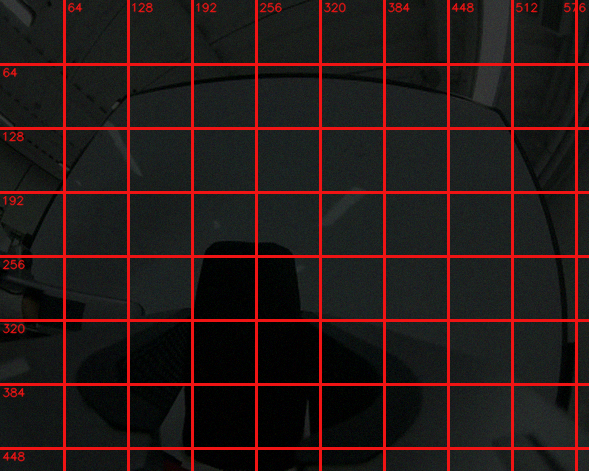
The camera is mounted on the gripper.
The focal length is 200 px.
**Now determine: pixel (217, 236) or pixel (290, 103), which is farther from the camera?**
pixel (290, 103)

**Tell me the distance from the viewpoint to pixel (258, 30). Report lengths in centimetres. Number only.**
105.1

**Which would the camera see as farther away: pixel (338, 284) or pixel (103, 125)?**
pixel (103, 125)

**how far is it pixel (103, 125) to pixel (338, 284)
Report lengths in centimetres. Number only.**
75.6

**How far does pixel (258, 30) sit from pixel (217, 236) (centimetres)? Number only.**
165.0

